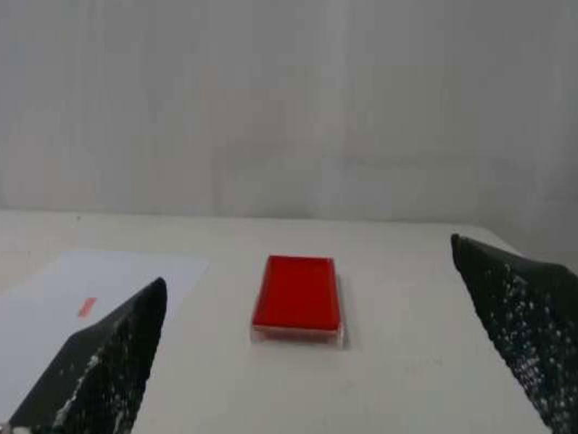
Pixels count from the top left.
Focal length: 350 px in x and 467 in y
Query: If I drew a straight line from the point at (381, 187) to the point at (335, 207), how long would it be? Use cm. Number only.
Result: 8.1
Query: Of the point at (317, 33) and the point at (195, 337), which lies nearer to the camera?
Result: point at (195, 337)
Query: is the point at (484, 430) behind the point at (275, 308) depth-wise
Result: Nope.
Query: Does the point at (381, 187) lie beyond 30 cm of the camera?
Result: Yep.
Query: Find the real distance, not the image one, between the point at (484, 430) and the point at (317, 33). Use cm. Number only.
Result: 44.4
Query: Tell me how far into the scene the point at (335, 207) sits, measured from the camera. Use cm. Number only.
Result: 60.5
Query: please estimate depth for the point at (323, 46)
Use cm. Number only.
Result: 54.5
